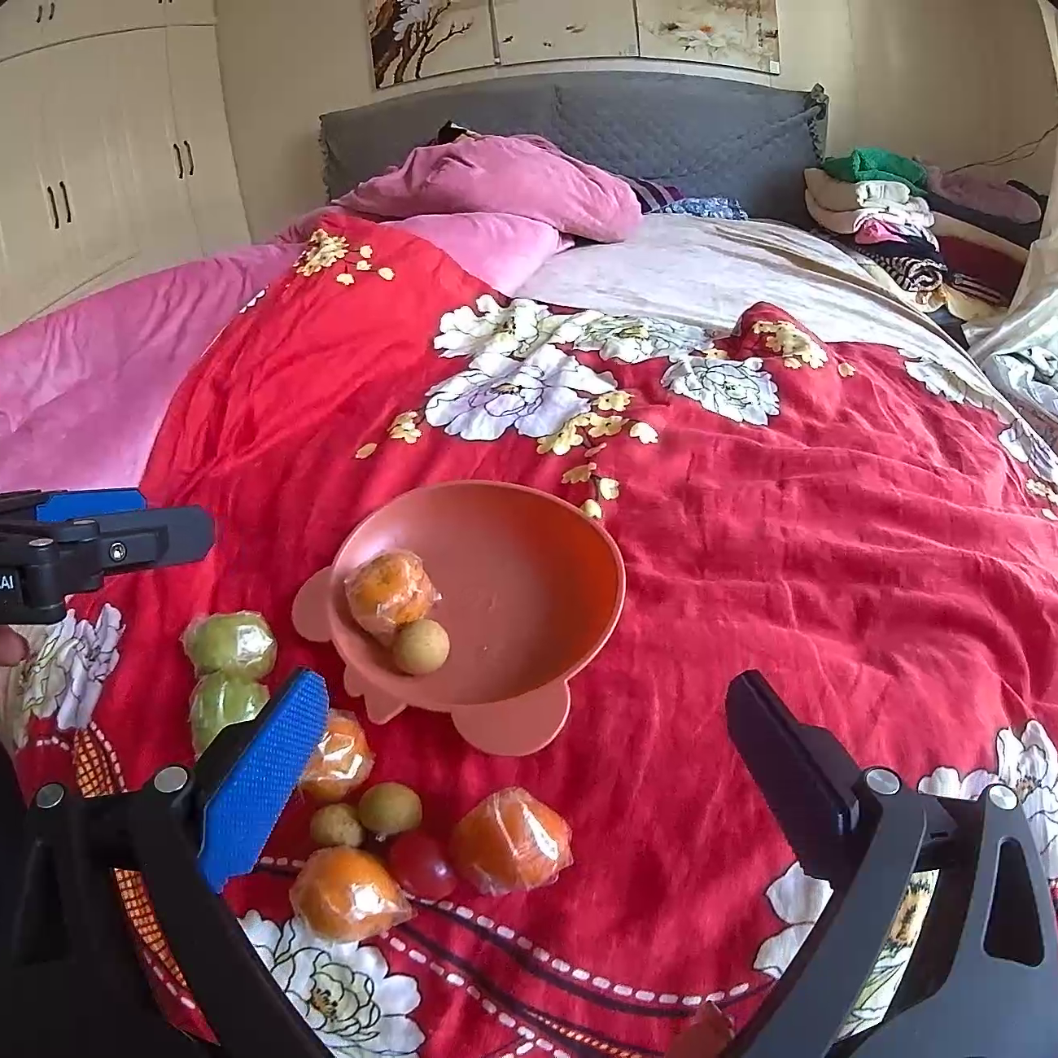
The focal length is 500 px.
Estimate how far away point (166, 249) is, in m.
1.666
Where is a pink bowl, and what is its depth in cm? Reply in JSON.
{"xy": [548, 570], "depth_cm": 25.9}
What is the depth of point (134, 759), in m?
0.183
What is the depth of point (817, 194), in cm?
125.9
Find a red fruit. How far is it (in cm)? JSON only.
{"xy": [421, 865], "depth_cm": 15.4}
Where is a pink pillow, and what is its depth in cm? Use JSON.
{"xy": [507, 184], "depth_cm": 74.4}
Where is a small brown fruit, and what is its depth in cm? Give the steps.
Pixel: (421, 646)
Opposite edges: (409, 624), (431, 672)
Apparent size = √((431 − 409)² + (672 − 624)²) = 53 px
Physical size ≈ 2.5 cm
Distance from the camera = focal length × physical size ÷ apparent size = 500 × 2.5 ÷ 53 = 23.6 cm
